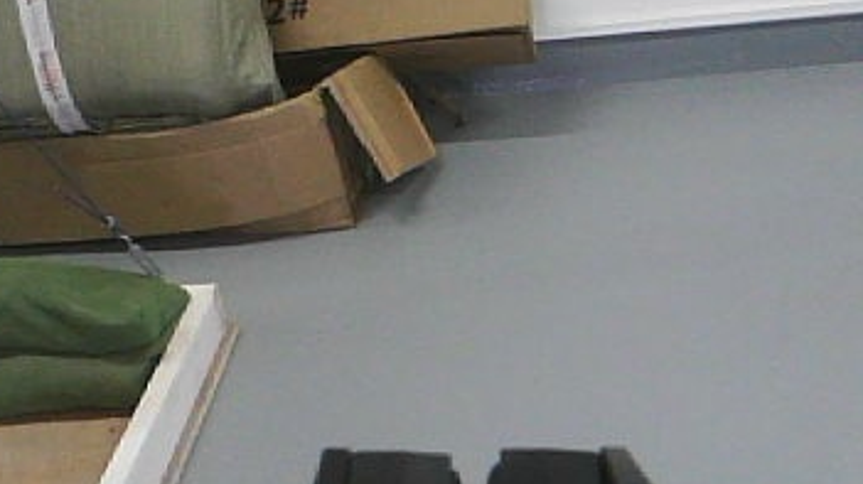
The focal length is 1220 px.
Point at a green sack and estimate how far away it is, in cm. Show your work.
Position in the image: (1, 303)
Edge pixels: (0, 258), (3, 351)
Size in the image = √((3 − 0)² + (351 − 258)²) = 93 px
Physical size ≈ 13.4 cm
Distance = focal length × physical size ÷ size in the image = 1220 × 13.4 ÷ 93 = 175.8 cm
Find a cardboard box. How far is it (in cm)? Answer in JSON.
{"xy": [433, 3], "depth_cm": 217.2}
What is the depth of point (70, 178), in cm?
199.7
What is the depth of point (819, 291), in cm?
176.6
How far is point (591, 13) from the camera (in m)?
2.470
